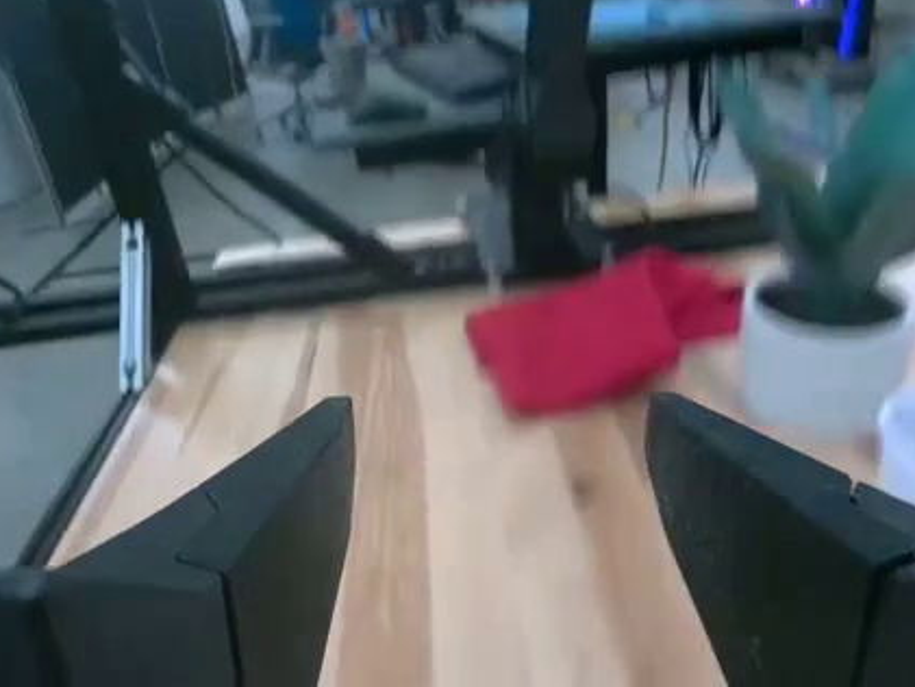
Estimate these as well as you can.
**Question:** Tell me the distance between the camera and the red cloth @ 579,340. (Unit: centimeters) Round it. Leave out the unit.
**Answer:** 54

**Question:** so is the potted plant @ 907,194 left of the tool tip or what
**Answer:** no

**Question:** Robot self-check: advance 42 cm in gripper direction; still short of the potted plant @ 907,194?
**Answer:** no

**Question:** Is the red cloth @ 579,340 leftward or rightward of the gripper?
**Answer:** right

